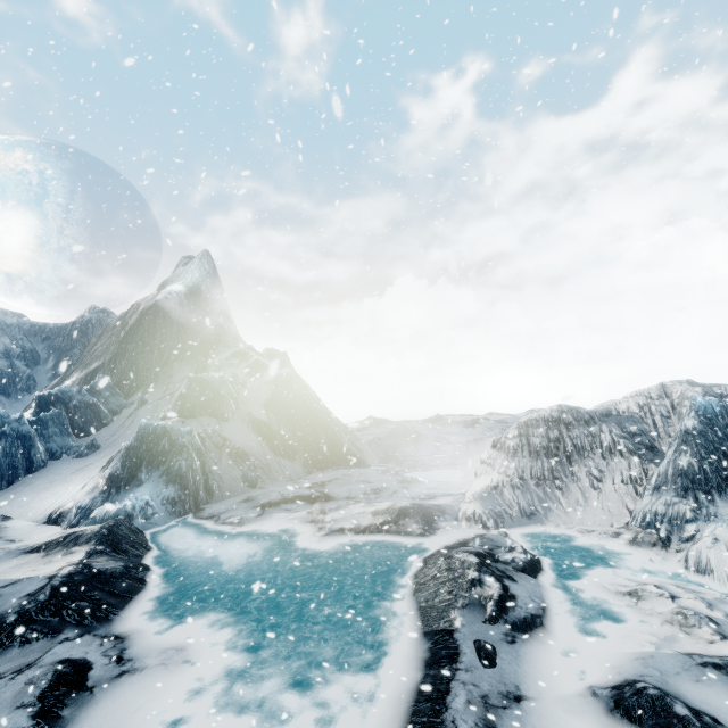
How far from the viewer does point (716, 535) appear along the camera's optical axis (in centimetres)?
1141

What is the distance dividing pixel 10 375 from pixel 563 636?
84.5 m

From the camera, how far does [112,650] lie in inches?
364

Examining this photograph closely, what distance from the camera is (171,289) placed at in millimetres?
55594

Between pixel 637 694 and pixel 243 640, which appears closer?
pixel 637 694

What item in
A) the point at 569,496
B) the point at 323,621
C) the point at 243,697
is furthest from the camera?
the point at 569,496

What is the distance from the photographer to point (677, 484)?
1473 centimetres

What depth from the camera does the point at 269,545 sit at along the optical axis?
55.9ft

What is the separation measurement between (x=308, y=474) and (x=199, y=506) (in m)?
9.92

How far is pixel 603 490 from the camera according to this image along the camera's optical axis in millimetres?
17250

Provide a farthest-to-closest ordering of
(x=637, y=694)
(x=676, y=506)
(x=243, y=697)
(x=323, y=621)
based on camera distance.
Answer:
(x=676, y=506)
(x=323, y=621)
(x=243, y=697)
(x=637, y=694)

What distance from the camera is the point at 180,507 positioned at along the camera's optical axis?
22797 millimetres

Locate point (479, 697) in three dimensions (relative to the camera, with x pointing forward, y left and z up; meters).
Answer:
(6.77, -2.15, -6.21)

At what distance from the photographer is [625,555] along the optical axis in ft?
42.5

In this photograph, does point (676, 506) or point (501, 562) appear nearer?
point (501, 562)

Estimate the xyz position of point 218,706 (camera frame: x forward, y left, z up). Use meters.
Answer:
(7.59, 3.02, -7.15)

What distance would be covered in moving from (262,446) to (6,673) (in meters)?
23.5

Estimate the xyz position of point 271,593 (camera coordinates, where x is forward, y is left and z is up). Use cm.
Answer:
(1245, 317, -784)

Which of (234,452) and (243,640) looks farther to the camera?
(234,452)

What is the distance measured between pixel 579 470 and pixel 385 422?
5971 centimetres

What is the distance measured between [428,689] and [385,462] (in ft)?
104

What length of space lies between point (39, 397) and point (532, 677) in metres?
44.6

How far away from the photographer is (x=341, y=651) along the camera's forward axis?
9117 mm
